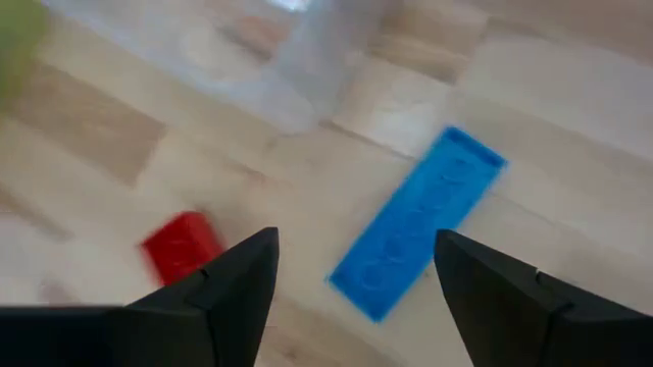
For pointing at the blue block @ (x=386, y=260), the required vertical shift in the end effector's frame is down.
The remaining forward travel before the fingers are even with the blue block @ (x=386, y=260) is 4 cm.
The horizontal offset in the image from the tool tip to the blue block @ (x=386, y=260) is 2 cm right.
